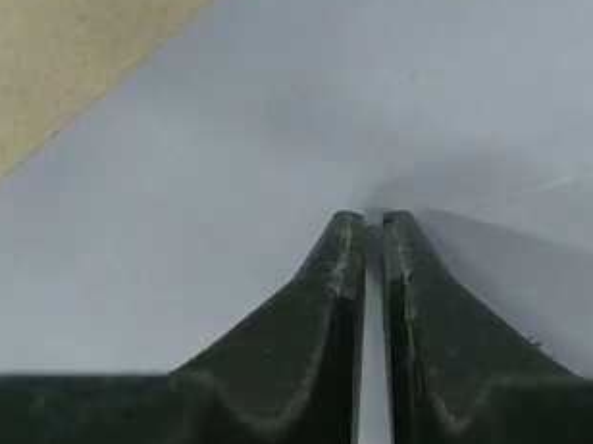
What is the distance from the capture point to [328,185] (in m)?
0.16

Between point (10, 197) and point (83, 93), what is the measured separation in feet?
0.10

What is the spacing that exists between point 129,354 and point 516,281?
8.2 cm

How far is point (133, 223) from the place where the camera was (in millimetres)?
174

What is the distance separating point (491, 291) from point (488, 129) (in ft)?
0.10

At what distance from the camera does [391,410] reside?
15.2cm

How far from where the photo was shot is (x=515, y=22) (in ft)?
0.46

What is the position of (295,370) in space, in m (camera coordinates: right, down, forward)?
(0.000, 0.015, 0.088)

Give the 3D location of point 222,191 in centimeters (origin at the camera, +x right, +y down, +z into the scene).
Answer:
(-1.4, -0.6, 16.6)

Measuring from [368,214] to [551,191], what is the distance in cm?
3.4

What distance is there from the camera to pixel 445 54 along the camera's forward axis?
0.14 metres

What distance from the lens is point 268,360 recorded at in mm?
91

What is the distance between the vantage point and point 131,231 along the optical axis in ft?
0.57

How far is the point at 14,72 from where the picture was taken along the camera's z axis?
17.7 centimetres

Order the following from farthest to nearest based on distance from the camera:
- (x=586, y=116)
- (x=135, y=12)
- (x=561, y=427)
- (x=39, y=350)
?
(x=39, y=350) > (x=135, y=12) > (x=586, y=116) > (x=561, y=427)

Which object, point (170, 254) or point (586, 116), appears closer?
point (586, 116)

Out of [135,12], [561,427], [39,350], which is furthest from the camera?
[39,350]

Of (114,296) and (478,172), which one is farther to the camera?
(114,296)

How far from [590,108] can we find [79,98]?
10.0 cm

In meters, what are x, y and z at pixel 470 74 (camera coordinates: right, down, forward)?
(0.031, -0.026, 0.145)

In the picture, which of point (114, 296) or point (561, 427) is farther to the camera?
point (114, 296)

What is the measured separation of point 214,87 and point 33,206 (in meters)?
0.05

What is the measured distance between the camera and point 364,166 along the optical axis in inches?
6.10
